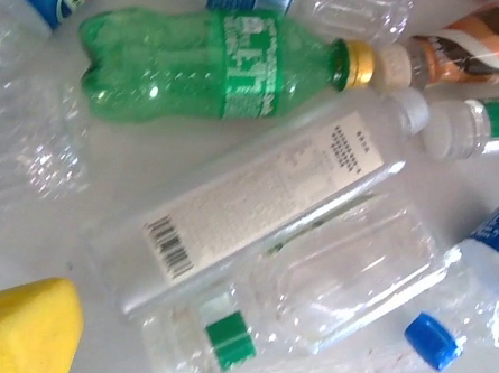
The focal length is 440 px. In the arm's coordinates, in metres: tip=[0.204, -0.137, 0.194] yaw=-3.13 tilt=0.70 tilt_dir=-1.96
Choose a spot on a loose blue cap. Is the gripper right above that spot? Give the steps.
Loose blue cap: at (432, 338)
Where the gripper would land: (219, 256)
Error right in the image ≈ 0.130 m
Error up in the image ≈ -0.055 m
Image right, in the arm's axes = (cos(yaw), sin(yaw)) = (cos(-3.13), sin(-3.13)) = (-1.000, -0.012)
Image up, in the arm's axes = (-sin(yaw), cos(yaw)) = (0.012, -1.000)
Move = error right × image right + error up × image up = 0.130 × (-1.000, -0.012) + (-0.055) × (0.012, -1.000) = (-0.131, 0.053) m
Goal = tip + move = (0.204, -0.137) + (-0.131, 0.053) = (0.073, -0.084) m
Length of the move = √((-0.131)² + 0.053²) = 0.141 m
Lined up (within 0.02 m)? 0.141 ≥ 0.02, so no
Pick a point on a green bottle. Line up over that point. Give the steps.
Green bottle: at (224, 70)
Where the gripper would land: (219, 256)
Error right in the image ≈ 0.001 m
Error up in the image ≈ 0.090 m
Image right, in the arm's axes = (cos(yaw), sin(yaw)) = (cos(-3.13), sin(-3.13)) = (-1.000, -0.012)
Image up, in the arm's axes = (-sin(yaw), cos(yaw)) = (0.012, -1.000)
Move = error right × image right + error up × image up = 0.001 × (-1.000, -0.012) + 0.090 × (0.012, -1.000) = (0.000, -0.090) m
Goal = tip + move = (0.204, -0.137) + (0.000, -0.090) = (0.204, -0.227) m
Length of the move = √(0.000² + (-0.090)²) = 0.090 m
Lined up before the move (within 0.02 m)? 0.090 ≥ 0.02, so no
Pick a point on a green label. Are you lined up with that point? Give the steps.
Green label: at (230, 341)
Where the gripper would land: (219, 256)
Error right in the image ≈ 0.008 m
Error up in the image ≈ -0.041 m
Image right, in the arm's axes = (cos(yaw), sin(yaw)) = (cos(-3.13), sin(-3.13)) = (-1.000, -0.012)
Image up, in the arm's axes = (-sin(yaw), cos(yaw)) = (0.012, -1.000)
Move = error right × image right + error up × image up = 0.008 × (-1.000, -0.012) + (-0.041) × (0.012, -1.000) = (-0.008, 0.041) m
Goal = tip + move = (0.204, -0.137) + (-0.008, 0.041) = (0.196, -0.096) m
Length of the move = √((-0.008)² + 0.041²) = 0.042 m
Lined up (within 0.02 m)? 0.042 ≥ 0.02, so no
